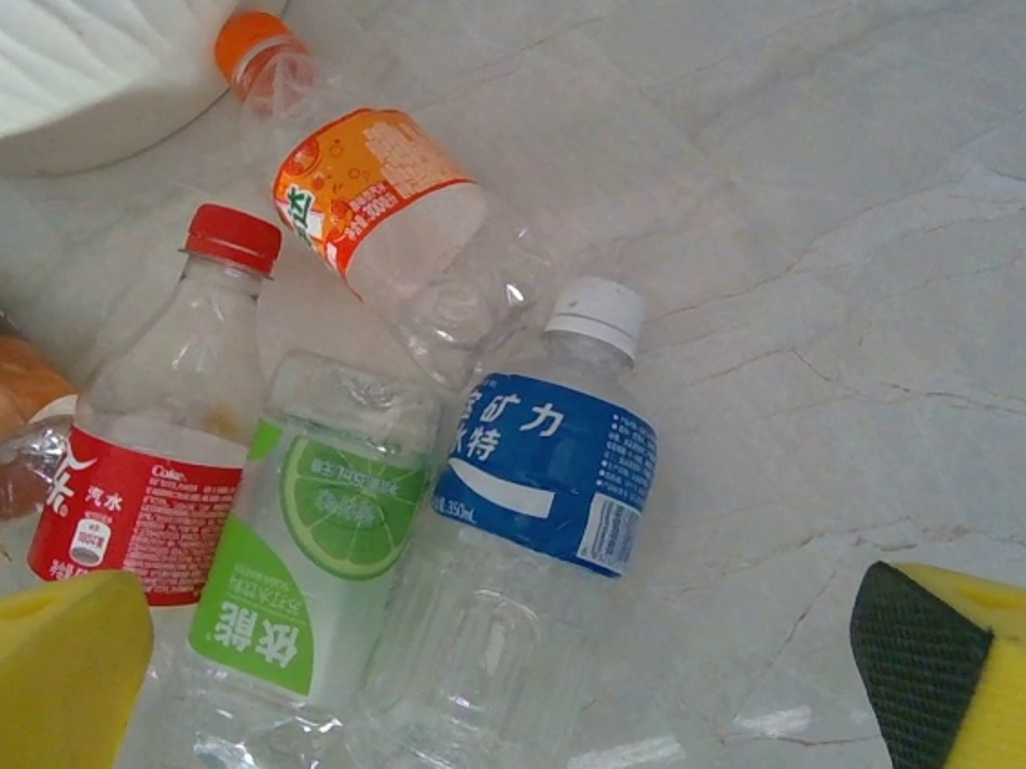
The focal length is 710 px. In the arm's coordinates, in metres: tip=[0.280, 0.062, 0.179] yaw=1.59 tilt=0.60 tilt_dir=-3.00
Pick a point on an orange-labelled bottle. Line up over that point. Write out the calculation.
Orange-labelled bottle: at (371, 199)
Spot straight below the gripper: (530, 517)
Error right in the image ≈ -0.047 m
Error up in the image ≈ 0.094 m
Image right, in the arm's axes = (cos(yaw), sin(yaw)) = (cos(1.59), sin(1.59)) = (-0.019, 1.000)
Image up, in the arm's axes = (-sin(yaw), cos(yaw)) = (-1.000, -0.019)
Move = error right × image right + error up × image up = -0.047 × (-0.019, 1.000) + 0.094 × (-1.000, -0.019) = (-0.093, -0.049) m
Target = tip + move = (0.280, 0.062) + (-0.093, -0.049) = (0.187, 0.013) m
Distance to move = √((-0.093)² + (-0.049)²) = 0.105 m
Lined up before moving (within 0.02 m)? 0.105 ≥ 0.02, so no
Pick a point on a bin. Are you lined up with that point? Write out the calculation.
Bin: at (82, 9)
Spot straight below the gripper: (530, 517)
Error right in the image ≈ -0.129 m
Error up in the image ≈ 0.148 m
Image right, in the arm's axes = (cos(yaw), sin(yaw)) = (cos(1.59), sin(1.59)) = (-0.019, 1.000)
Image up, in the arm's axes = (-sin(yaw), cos(yaw)) = (-1.000, -0.019)
Move = error right × image right + error up × image up = -0.129 × (-0.019, 1.000) + 0.148 × (-1.000, -0.019) = (-0.146, -0.132) m
Target = tip + move = (0.280, 0.062) + (-0.146, -0.132) = (0.134, -0.070) m
Distance to move = √((-0.146)² + (-0.132)²) = 0.197 m
Lined up (within 0.02 m)? 0.197 ≥ 0.02, so no
